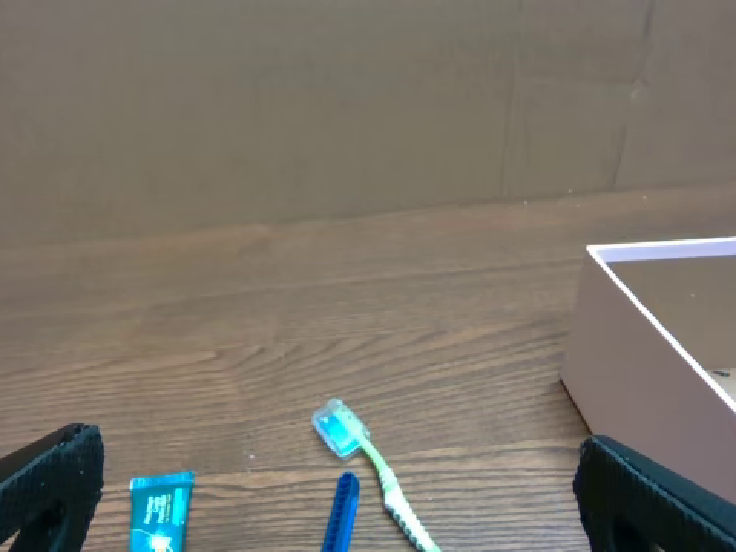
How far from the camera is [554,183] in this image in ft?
2.058

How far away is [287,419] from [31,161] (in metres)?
0.446

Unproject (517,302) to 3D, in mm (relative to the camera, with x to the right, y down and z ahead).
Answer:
(128, 23, 436)

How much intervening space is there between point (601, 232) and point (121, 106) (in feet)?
1.742

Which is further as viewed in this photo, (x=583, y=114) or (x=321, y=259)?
(x=583, y=114)

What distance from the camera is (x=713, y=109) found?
60.4cm

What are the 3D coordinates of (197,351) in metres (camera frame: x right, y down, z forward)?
(-0.139, 0.061, 0.395)

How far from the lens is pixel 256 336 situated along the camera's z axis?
16.08 inches

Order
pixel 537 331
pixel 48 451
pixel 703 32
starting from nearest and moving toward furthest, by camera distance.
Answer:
pixel 48 451 < pixel 537 331 < pixel 703 32

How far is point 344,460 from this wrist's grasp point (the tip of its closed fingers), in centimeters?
21.7

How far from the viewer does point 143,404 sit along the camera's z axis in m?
0.344

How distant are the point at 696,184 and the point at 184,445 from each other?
66.1 centimetres

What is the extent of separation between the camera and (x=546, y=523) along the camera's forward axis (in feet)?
0.856

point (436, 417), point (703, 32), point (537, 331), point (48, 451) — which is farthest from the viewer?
point (703, 32)

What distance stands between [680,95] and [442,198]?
0.291 meters

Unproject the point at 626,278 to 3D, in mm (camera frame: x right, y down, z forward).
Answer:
(156, 1, 309)

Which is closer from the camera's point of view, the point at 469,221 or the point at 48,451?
the point at 48,451

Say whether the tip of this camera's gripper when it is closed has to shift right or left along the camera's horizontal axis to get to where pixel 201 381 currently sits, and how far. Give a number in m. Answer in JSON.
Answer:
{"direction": "left", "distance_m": 0.117}

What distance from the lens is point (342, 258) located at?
52.0 centimetres

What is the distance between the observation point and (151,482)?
0.915ft

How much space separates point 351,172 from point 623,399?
400mm

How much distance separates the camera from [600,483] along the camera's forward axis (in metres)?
0.090

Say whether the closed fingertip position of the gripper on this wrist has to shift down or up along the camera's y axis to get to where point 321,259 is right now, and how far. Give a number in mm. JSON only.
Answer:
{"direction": "up", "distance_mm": 51}

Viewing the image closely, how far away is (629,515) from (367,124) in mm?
526

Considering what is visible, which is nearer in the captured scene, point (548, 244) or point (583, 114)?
point (548, 244)

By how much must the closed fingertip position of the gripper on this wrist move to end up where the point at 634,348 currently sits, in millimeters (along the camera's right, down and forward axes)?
(140, 2, 161)

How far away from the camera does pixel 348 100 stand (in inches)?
21.52
